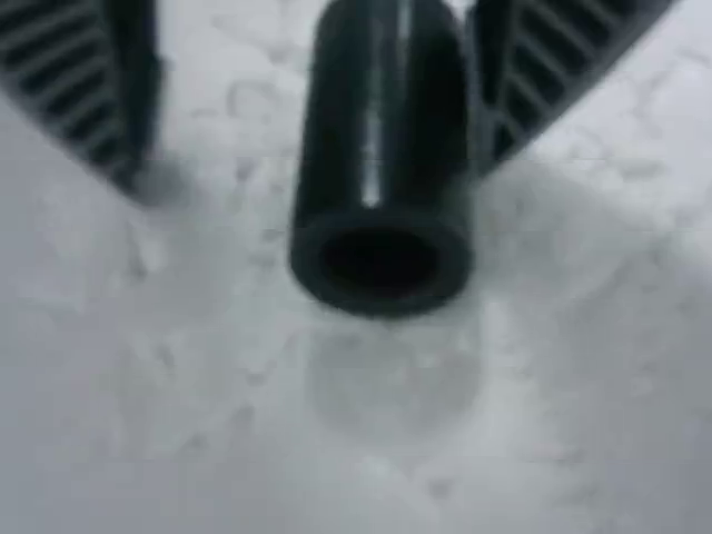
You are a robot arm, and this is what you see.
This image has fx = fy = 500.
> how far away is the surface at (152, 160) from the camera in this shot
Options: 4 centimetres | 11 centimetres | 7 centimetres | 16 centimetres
11 centimetres
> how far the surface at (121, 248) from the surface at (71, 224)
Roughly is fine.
1 centimetre
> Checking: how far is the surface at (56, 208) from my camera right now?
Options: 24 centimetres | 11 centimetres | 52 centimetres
11 centimetres
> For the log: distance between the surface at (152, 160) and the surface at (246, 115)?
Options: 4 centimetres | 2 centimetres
2 centimetres
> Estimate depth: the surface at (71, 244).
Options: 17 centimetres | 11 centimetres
11 centimetres
